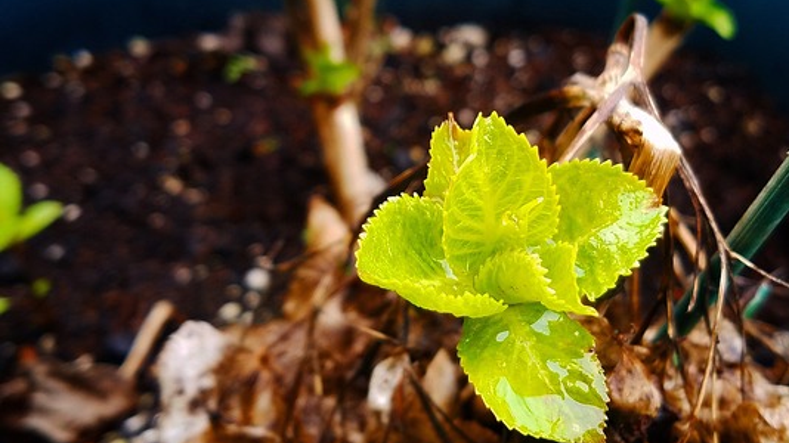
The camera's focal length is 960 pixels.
Looking at the bright green leaf located at <497, 198>, how wide is it?
a. 4.5 cm
b. 1.2 cm
c. 2.3 cm
d. 8.6 cm
Answer: c. 2.3 cm
How far are the green sprout on stem located at <516, 268> and the bright green leaf located at <497, 198> from each other?
Answer: 1.1 cm
Which is nearer to the camera, would you say: the bright green leaf located at <497, 198> or the plant stem located at <327, 40>?
a. the bright green leaf
b. the plant stem
Answer: a. the bright green leaf
